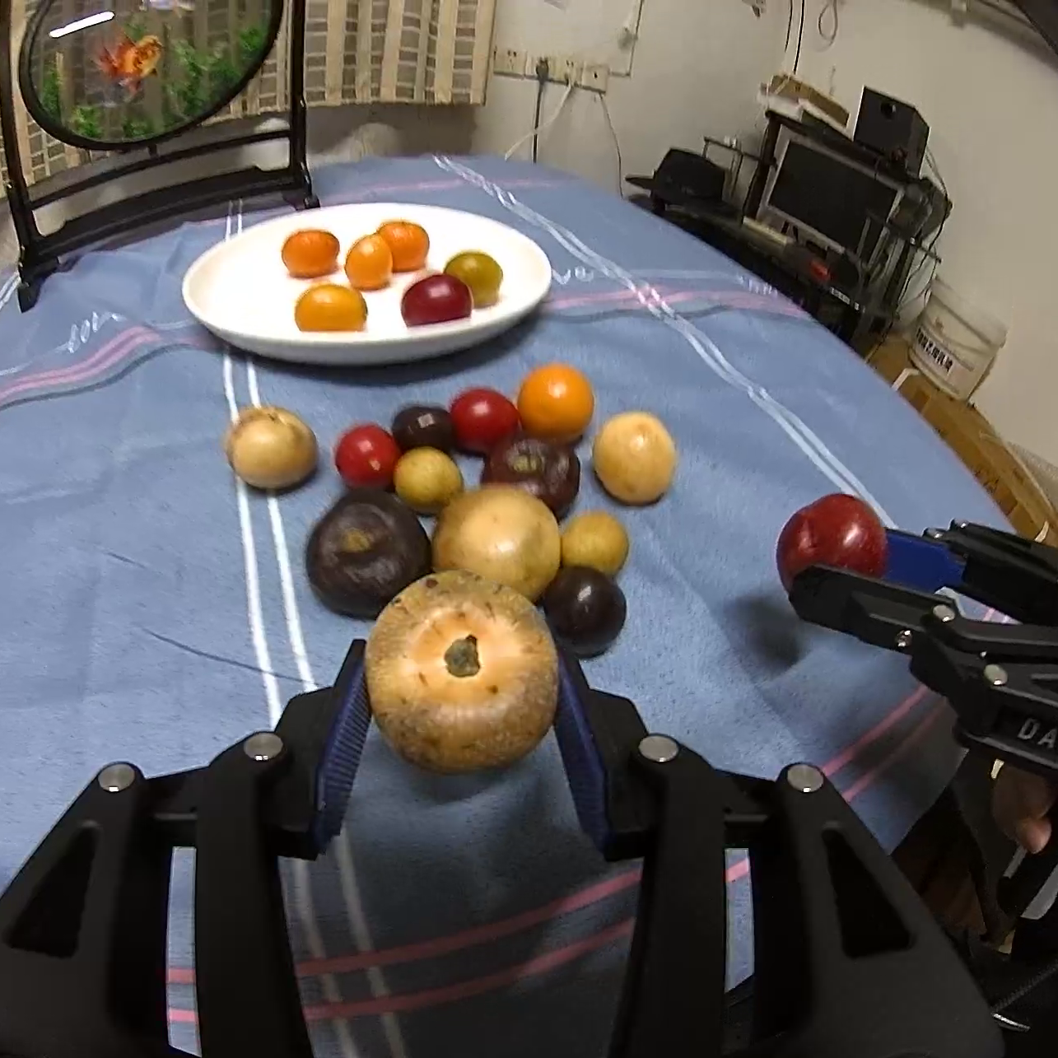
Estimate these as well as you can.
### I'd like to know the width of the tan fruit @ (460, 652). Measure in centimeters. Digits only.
4.1

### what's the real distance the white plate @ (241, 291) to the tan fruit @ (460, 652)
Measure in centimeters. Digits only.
32.7

